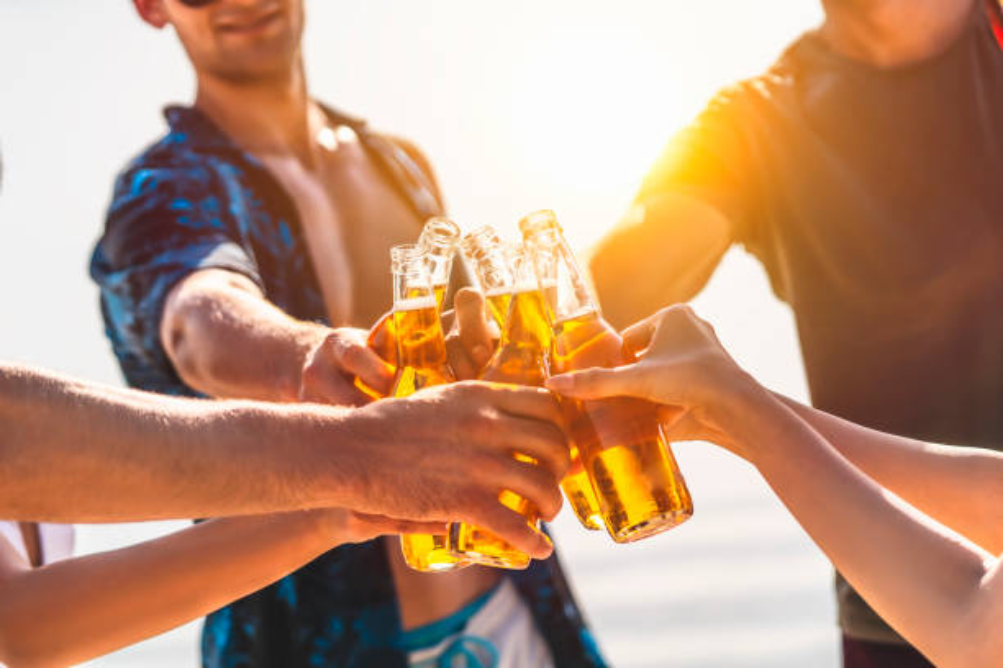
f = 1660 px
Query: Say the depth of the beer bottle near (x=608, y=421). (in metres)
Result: 1.082 metres
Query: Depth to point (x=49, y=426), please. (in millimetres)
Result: 1019 millimetres
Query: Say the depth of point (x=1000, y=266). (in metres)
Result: 1.405 metres
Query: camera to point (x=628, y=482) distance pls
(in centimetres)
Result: 107.2 centimetres
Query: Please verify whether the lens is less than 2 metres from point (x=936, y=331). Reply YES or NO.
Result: YES
